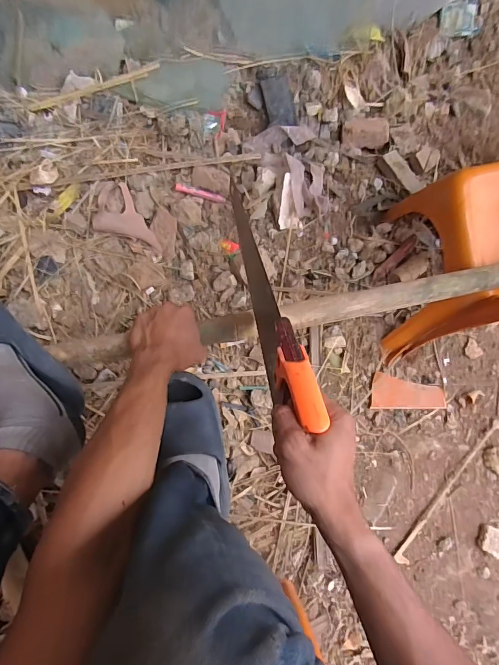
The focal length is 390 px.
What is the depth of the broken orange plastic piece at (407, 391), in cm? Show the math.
Edge pixels: (371, 391), (445, 392)
True size ≈ 14.6 cm
Size in the image = sqrt((445 - 371)^2 + (392 - 391)^2) = 74 px
Depth = focal length * true size / size in the image = 390 * 14.6 / 74 = 76.9 cm
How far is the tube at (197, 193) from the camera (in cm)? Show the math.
Edge pixels: (174, 186), (226, 200)
True size ≈ 10.3 cm
Size in the image = sqrt((226 - 174)^2 + (200 - 186)^2) = 54 px
Depth = focal length * true size / size in the image = 390 * 10.3 / 54 = 74.4 cm
